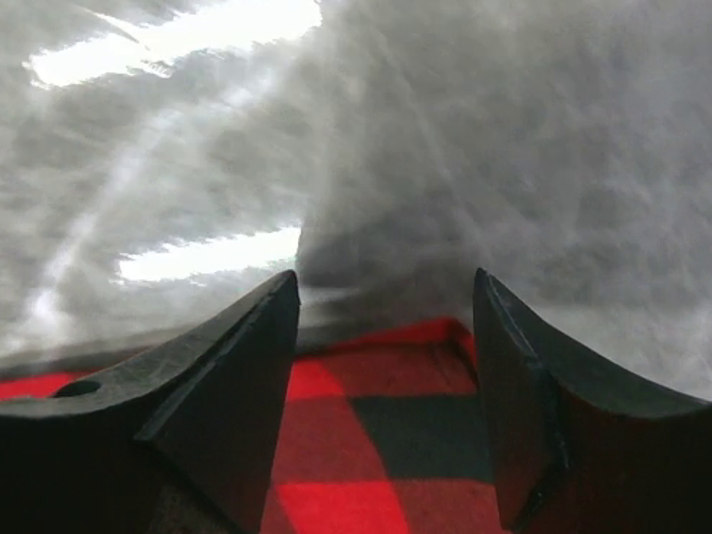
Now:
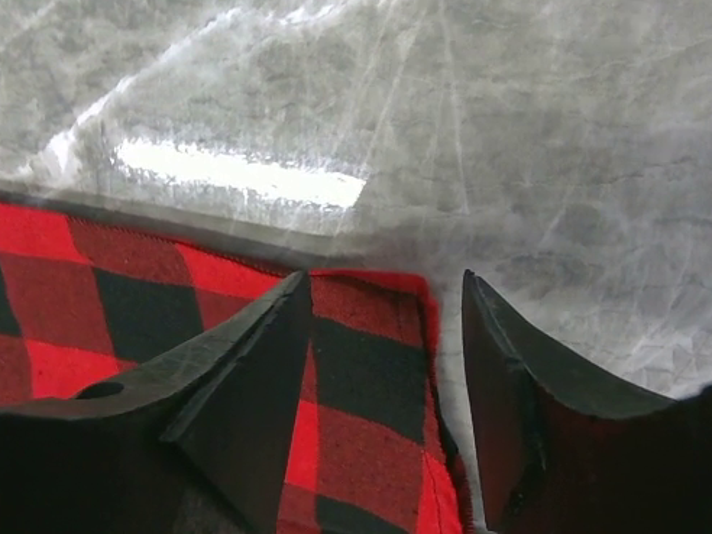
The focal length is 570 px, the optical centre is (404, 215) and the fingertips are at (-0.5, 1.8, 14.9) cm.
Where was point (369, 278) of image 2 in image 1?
[399, 336]
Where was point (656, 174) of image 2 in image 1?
[661, 133]
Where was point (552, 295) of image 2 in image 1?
[595, 290]
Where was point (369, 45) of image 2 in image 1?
[320, 101]
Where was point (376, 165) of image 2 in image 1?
[367, 218]
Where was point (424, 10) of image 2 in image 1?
[364, 47]
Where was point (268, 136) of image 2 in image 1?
[249, 228]
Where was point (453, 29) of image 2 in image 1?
[400, 56]
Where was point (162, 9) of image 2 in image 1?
[101, 138]
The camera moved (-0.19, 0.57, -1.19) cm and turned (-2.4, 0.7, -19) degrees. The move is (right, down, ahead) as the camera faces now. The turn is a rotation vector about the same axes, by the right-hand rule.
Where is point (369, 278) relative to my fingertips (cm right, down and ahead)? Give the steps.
Match in image 1: (399, 336)
Lens distortion: small
Corrected for the turn = (399, 336) rotated by (2.4, -0.7, 19) degrees = (357, 302)
Disparity in y = 302 - 278 = 24 px
Pixels from centre = 302 - 215 = 87 px
Depth = (focal length * move down - pixels from centre * move ahead) / disparity = (570 * 0.57 - 87 * (-1.19)) / 24 = (324.9 - (-103.53)) / 24 = 428.43 / 24 = 17.9 cm
Right of the camera = (x - centre x) * depth / focal length = (369 - 404) * 17.9 / 570 = -1.1 cm
Down from the camera = (y - centre y) * depth / focal length = (278 - 215) * 17.9 / 570 = 2.0 cm
Offset = (right, down, depth) - fingertips = (-1.1, 2.0, 17.9) - (-0.5, 1.8, 14.9) = (-0.6, 0.2, 3.0) cm
Between the fingers? no
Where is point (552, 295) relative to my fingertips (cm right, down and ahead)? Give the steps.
Match in image 1: (595, 290)
Lens distortion: small
Corrected for the turn = (595, 290) rotated by (2.4, -0.7, 19) degrees = (556, 322)
Disparity in y = 322 - 295 = 27 px
Pixels from centre = 322 - 215 = 107 px
Depth = (focal length * move down - pixels from centre * move ahead) / disparity = (570 * 0.57 - 107 * (-1.19)) / 27 = (324.9 - (-127.33)) / 27 = 452.23 / 27 = 16.7 cm
Right of the camera = (x - centre x) * depth / focal length = (552 - 404) * 16.7 / 570 = 4.3 cm
Down from the camera = (y - centre y) * depth / focal length = (295 - 215) * 16.7 / 570 = 2.3 cm
Offset = (right, down, depth) - fingertips = (4.3, 2.3, 16.7) - (-0.5, 1.8, 14.9) = (4.8, 0.5, 1.8) cm
Between the fingers? maybe
